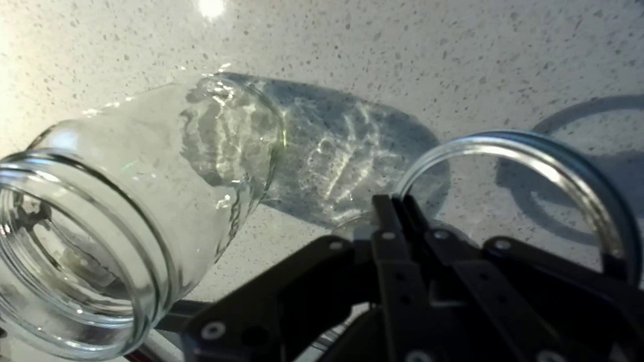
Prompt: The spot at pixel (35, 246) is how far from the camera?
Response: About 17.0cm.

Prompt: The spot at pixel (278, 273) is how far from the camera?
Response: About 10.5cm.

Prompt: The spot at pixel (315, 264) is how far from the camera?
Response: About 10.9cm.

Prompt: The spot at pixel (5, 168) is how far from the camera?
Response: About 12.3cm.

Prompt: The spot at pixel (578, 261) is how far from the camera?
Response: About 27.3cm.

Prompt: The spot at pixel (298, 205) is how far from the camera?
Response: About 30.3cm.

